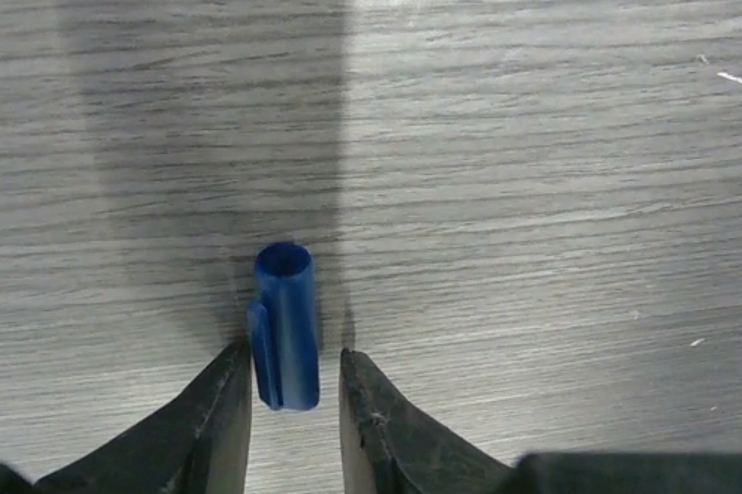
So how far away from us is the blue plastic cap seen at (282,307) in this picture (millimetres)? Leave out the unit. 127
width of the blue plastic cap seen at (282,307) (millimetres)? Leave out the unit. 14
